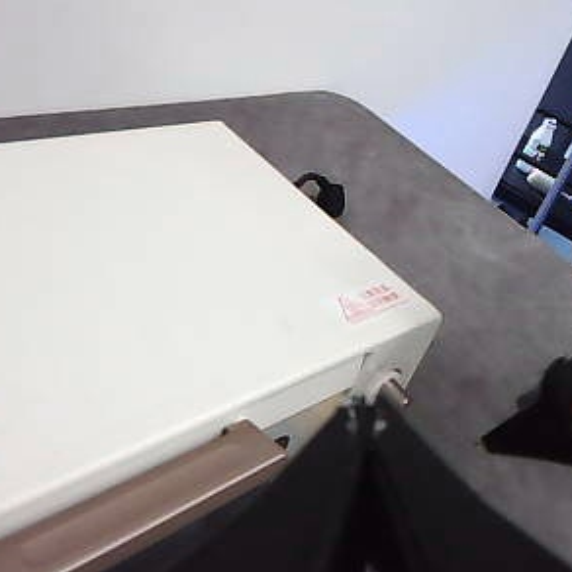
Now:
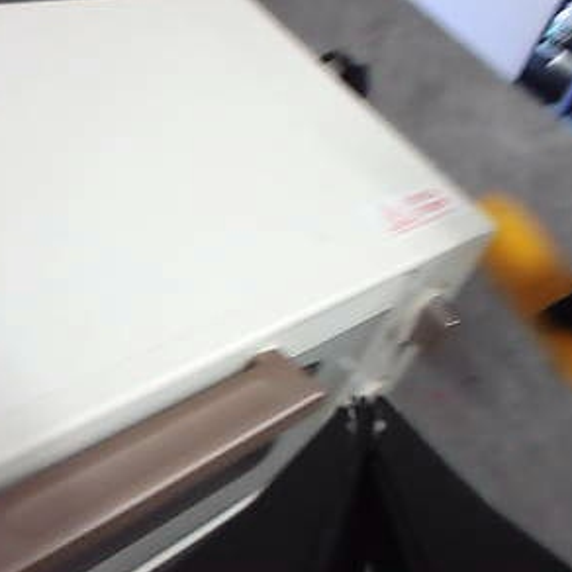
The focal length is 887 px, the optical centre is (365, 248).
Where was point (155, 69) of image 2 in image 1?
[146, 191]
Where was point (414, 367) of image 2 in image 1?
hidden
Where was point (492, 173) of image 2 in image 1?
[461, 278]
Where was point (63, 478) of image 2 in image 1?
[66, 522]
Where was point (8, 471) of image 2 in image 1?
[22, 513]
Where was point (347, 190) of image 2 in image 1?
[309, 288]
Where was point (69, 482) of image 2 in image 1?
[70, 525]
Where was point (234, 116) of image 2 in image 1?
[212, 228]
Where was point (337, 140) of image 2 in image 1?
[302, 246]
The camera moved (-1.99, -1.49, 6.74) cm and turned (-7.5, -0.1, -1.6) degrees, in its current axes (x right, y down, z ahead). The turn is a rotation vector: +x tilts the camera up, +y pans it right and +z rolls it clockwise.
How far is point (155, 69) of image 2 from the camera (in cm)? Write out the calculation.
In image 1: (146, 191)
Lens distortion: small
Corrected for the turn = (146, 191) rotated by (7.5, 0.1, 1.6) degrees = (147, 67)
Parallax in x = 147 − 155 = -8 px, too small to triangulate
Depth by eye ≈ 40.0 cm
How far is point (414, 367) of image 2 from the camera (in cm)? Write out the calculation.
In image 1: hidden, so can't triangulate
Depth by eye ≈ 63.6 cm
